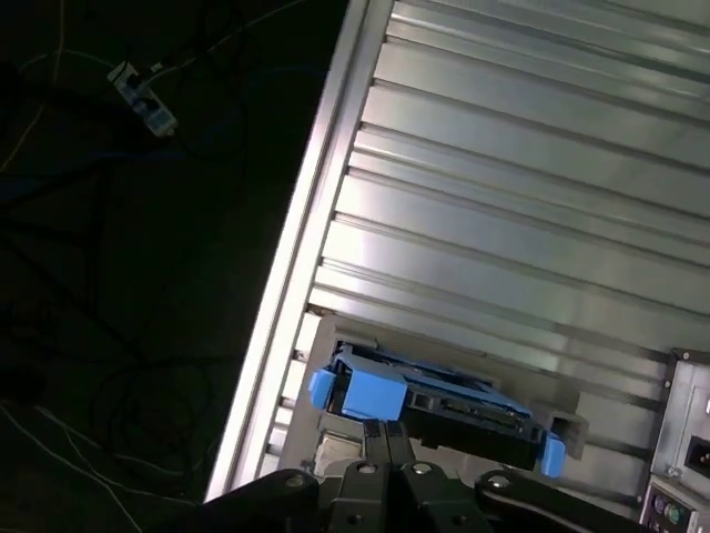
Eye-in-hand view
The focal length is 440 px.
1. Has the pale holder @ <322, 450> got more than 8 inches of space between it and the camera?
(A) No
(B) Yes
(B)
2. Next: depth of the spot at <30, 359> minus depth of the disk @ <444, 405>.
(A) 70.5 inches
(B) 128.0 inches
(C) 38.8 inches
(C)
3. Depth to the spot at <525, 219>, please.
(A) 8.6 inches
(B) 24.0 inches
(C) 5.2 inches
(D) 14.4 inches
(D)
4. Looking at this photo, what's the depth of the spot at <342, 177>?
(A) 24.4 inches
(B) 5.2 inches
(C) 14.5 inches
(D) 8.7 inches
(C)
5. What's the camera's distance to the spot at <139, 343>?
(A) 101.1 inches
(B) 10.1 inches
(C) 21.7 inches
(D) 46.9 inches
(D)
